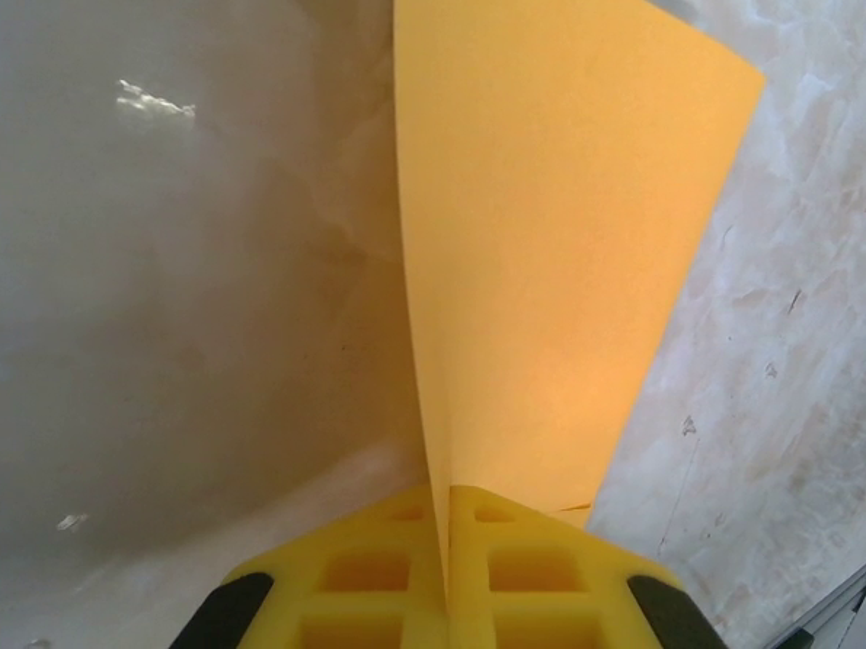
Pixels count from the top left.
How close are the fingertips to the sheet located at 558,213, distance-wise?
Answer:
Right now, the sheet located at 558,213 is 60 mm from the gripper tips.
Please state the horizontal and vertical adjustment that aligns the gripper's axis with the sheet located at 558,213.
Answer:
The sideways and vertical offset from the gripper's axis to the sheet located at 558,213 is 21 mm right and 38 mm up.
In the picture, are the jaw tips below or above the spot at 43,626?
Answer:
The jaw tips appear above the spot at 43,626 in the picture.
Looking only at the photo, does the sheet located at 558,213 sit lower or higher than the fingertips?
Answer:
The sheet located at 558,213 is higher in the photo.
